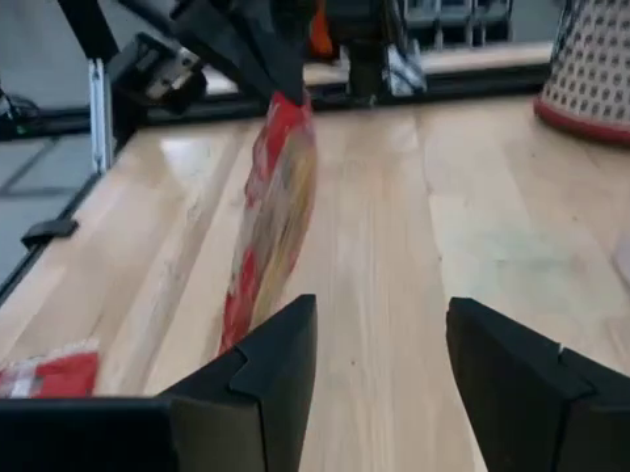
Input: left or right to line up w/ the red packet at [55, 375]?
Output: Left.
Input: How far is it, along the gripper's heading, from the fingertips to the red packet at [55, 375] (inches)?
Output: Approximately 6.9 in.
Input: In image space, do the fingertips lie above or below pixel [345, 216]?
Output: Below.
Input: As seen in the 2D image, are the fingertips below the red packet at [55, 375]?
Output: No.
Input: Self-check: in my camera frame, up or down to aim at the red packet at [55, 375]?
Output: Down.
